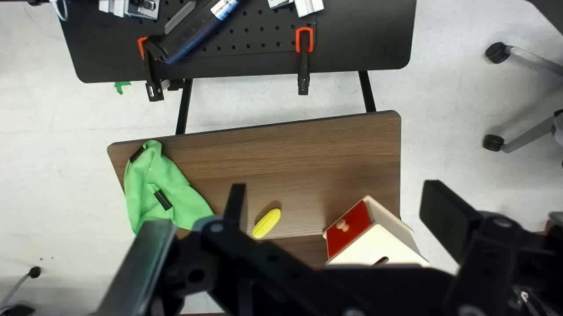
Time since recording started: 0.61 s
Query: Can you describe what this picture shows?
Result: A robot gripper is seen from above near a brown wood-grain surface holding a green cloth, a small yellow object and a pale box with a red panel, with a dark table beside it.
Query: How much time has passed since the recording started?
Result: 0.61 s
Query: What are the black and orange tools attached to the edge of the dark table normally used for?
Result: Clamping things in place
Query: How far away does the surface at (137, 90) sit from the point where this was shot in centimeters?
Result: 133.6 cm
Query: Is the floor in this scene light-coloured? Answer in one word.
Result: Yes
Query: Give the depth of the towel @ (178, 182) relative to the camera. (Unit: centimeters)
Result: 70.5 cm
Query: distance camera the wooden box @ (371, 246)
(Unit: centimeters)
Result: 57.3 cm
